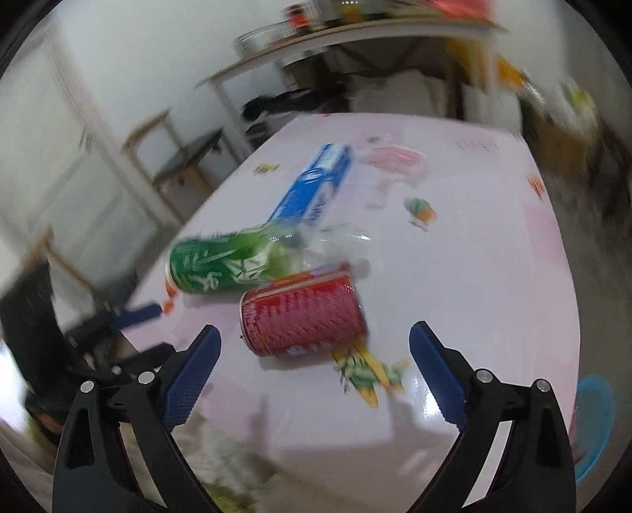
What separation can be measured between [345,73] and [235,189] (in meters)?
1.59

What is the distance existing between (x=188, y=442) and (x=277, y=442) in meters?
0.13

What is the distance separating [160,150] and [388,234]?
4.836 feet

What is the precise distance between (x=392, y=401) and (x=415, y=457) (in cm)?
5.2

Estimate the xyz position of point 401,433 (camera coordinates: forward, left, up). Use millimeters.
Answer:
(138, -66, -128)

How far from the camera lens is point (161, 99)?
1.02 meters

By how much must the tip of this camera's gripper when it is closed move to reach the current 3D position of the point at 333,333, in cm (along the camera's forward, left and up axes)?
(3.2, -1.3, -1.3)

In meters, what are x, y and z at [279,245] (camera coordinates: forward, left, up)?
(0.208, 0.029, 0.013)

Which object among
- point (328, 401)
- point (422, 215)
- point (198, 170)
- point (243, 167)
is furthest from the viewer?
point (198, 170)

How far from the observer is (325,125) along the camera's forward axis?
0.53 meters

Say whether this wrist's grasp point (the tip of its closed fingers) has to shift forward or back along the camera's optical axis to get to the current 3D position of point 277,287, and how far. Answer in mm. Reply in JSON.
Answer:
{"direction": "forward", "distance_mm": 49}

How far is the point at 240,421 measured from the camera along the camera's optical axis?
177 millimetres

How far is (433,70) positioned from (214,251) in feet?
5.19

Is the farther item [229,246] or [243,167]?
[243,167]

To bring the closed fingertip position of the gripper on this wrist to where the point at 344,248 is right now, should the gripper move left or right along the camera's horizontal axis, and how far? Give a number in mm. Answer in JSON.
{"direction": "right", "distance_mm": 26}

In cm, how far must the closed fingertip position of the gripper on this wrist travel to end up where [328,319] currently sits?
3.1

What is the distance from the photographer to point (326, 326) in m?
0.16

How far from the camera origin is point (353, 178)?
34.8 centimetres

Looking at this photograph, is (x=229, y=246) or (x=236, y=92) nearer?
(x=229, y=246)

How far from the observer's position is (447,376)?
71 mm

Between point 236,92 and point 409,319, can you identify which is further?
point 236,92

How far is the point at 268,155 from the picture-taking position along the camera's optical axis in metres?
0.50

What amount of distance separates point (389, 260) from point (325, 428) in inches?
6.68

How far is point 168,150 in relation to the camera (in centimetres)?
118.7

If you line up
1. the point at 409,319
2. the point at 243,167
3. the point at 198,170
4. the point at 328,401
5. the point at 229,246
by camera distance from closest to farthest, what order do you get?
1. the point at 328,401
2. the point at 409,319
3. the point at 229,246
4. the point at 243,167
5. the point at 198,170

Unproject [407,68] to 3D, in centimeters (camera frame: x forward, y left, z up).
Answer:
(110.9, -60.4, 123.2)

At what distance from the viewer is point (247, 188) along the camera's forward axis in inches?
16.72
